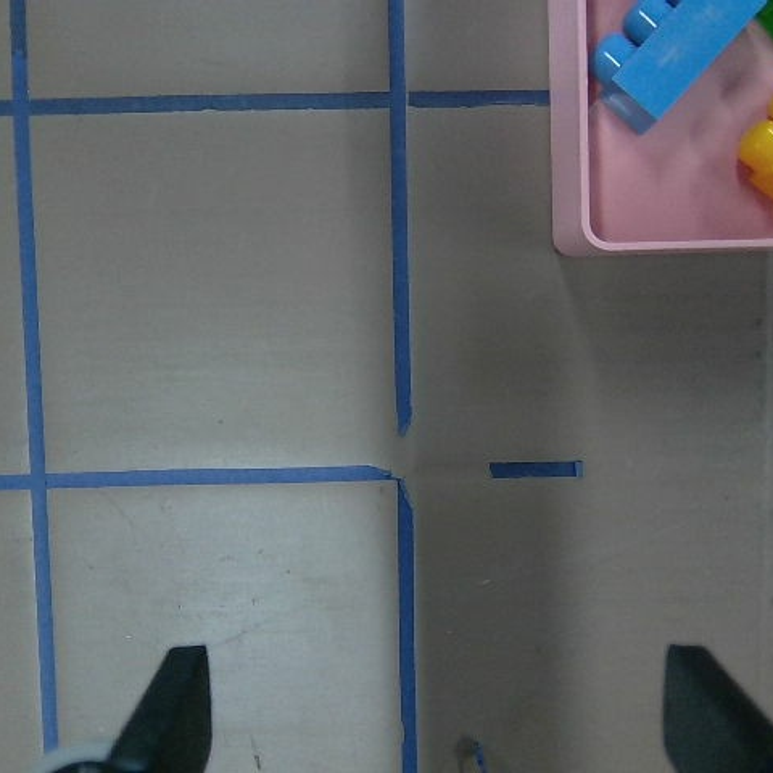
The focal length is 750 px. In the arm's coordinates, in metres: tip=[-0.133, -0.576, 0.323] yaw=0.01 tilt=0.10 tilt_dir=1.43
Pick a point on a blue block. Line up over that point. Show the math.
Blue block: at (646, 68)
Spot straight below the gripper: (400, 469)
Offset right in the image ≈ 0.150 m
Offset up in the image ≈ 0.240 m
Image right, in the arm's axes = (cos(yaw), sin(yaw)) = (cos(0.01), sin(0.01)) = (1.000, 0.010)
Image up, in the arm's axes = (-sin(yaw), cos(yaw)) = (-0.010, 1.000)
Move = offset right × image right + offset up × image up = 0.150 × (1.000, 0.010) + 0.240 × (-0.010, 1.000) = (0.148, 0.241) m
Target = tip + move = (-0.133, -0.576) + (0.148, 0.241) = (0.015, -0.335) m
Distance to move = √(0.148² + 0.241²) = 0.283 m
Lined up before the move (within 0.02 m)? 0.283 ≥ 0.02, so no
